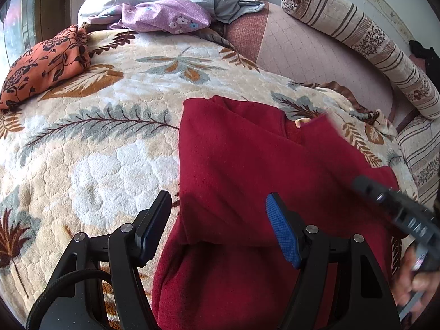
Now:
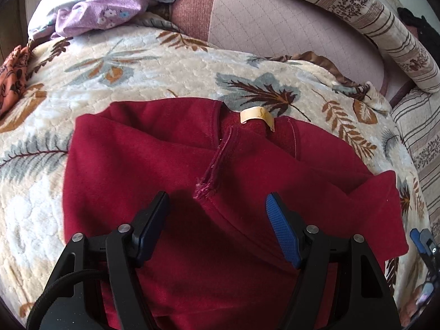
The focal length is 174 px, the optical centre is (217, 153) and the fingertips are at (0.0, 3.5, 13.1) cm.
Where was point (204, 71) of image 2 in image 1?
[261, 87]
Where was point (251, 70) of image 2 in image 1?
[293, 92]
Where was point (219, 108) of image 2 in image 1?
[284, 116]
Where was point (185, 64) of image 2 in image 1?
[247, 80]
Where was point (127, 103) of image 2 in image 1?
[224, 99]
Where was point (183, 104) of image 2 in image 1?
[262, 108]
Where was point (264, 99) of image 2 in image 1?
[304, 115]
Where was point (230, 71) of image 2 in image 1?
[279, 91]
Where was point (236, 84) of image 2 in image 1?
[285, 102]
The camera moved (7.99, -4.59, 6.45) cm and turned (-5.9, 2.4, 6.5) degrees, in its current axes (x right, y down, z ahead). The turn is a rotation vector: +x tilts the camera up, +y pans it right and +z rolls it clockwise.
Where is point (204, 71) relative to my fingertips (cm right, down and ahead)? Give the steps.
Match in image 1: (261, 87)
Lens distortion: too large to triangulate
Depth: about 24.8 cm
Right of the camera: about -2.1 cm
Down from the camera: about -12.7 cm
Offset = (right, down, depth) - fingertips = (-2.1, -12.7, 24.8) - (0.0, 3.5, 13.1) = (-2.1, -16.2, 11.7) cm
If I closed now, would that point be between the fingertips? no
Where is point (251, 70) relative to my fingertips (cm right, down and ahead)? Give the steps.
Match in image 1: (293, 92)
Lens distortion: too large to triangulate
Depth: about 27.5 cm
Right of the camera: about 5.8 cm
Down from the camera: about -14.4 cm
Offset = (right, down, depth) - fingertips = (5.8, -14.4, 27.5) - (0.0, 3.5, 13.1) = (5.8, -17.9, 14.4) cm
If I closed now, would that point be between the fingertips? no
